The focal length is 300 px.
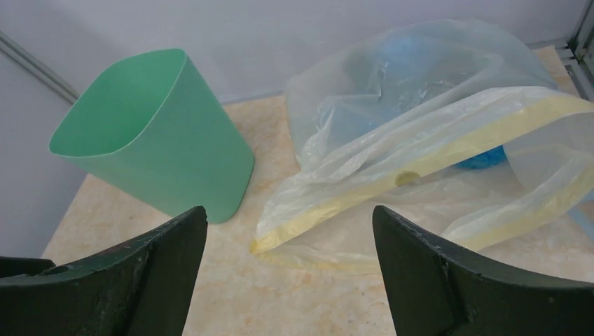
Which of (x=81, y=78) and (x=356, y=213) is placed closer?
(x=356, y=213)

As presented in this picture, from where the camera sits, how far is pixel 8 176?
718 mm

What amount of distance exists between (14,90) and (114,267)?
964mm

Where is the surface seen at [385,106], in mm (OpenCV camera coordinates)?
(132, -95, 452)

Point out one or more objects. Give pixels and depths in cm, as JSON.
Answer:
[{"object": "trash bags", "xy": [420, 140], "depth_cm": 34.1}]

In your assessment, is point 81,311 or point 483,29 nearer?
point 81,311

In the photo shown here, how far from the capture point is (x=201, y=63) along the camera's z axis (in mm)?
726

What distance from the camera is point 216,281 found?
1.711ft

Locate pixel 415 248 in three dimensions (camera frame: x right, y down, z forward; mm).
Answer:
(38, 25, 98)

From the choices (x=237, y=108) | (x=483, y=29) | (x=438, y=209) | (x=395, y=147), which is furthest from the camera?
(x=237, y=108)

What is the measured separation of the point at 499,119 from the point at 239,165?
16.46 inches

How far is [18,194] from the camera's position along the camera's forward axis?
28.91 inches

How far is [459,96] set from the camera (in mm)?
360

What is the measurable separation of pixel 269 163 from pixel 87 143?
0.318 m

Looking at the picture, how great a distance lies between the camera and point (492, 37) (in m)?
0.478

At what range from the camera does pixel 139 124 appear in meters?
0.573

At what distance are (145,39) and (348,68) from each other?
19.08 inches

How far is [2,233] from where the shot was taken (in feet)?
2.294
